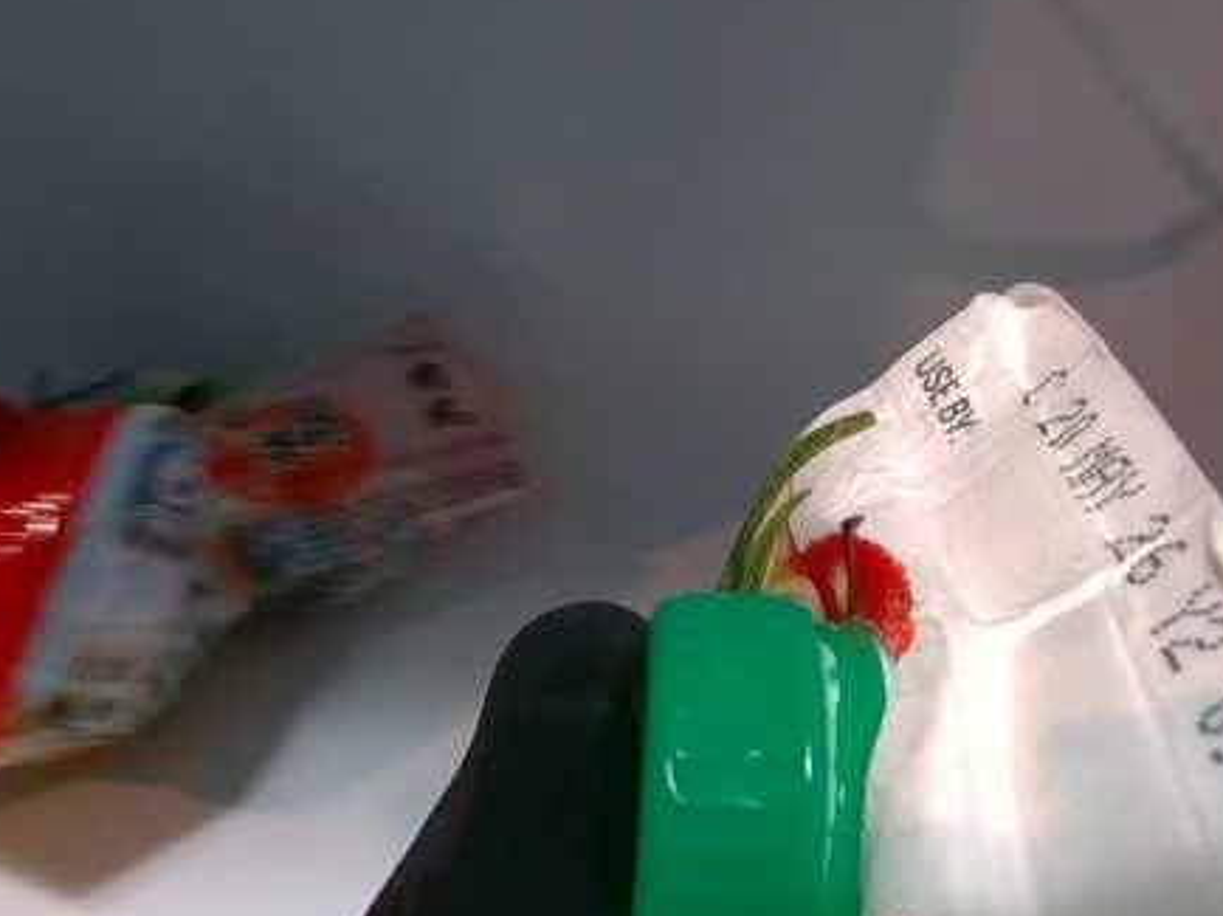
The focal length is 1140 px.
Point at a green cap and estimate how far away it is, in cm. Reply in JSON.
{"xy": [765, 694], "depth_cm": 6.8}
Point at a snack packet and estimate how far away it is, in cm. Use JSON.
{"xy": [15, 621], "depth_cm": 15.0}
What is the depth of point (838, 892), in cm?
6.5
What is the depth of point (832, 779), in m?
0.07
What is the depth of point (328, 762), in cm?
18.3
